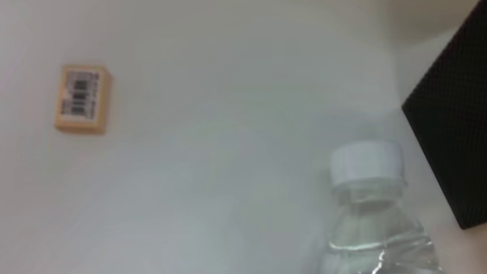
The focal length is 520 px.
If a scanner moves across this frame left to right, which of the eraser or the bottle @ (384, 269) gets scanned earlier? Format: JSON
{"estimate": "the eraser"}
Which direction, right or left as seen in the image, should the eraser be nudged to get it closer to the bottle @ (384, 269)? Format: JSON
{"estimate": "right"}
